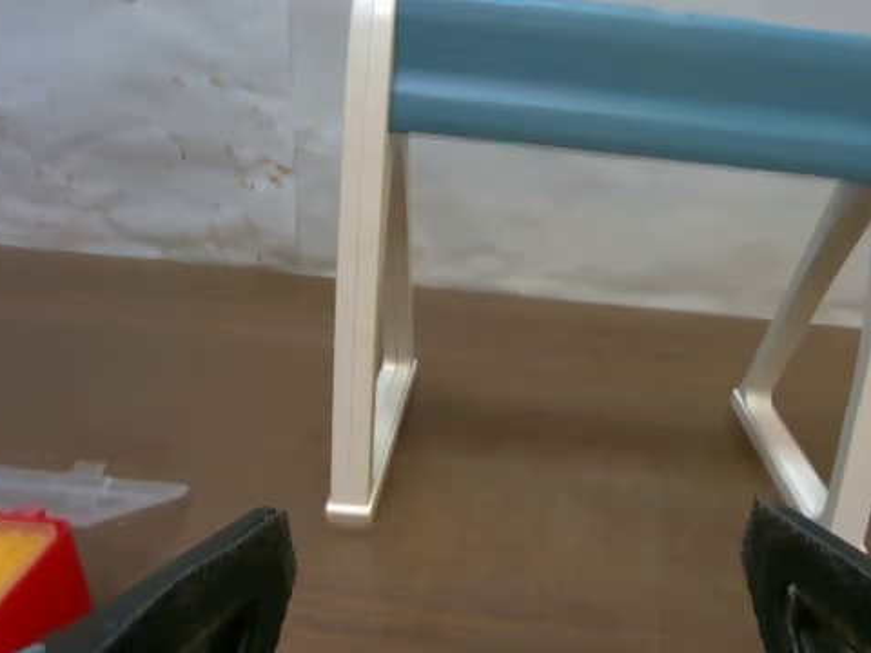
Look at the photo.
**For alignment with the stand at (652, 91), what lateral step should the arm take? I need it in millimeters. Reply in plain English.**
60 millimetres right or so.

**Please estimate how far the stand at (652, 91) lies ahead of the gripper tips along its pointing axis. I need it in millimeters. Reply in plain English.**
242 millimetres forward.

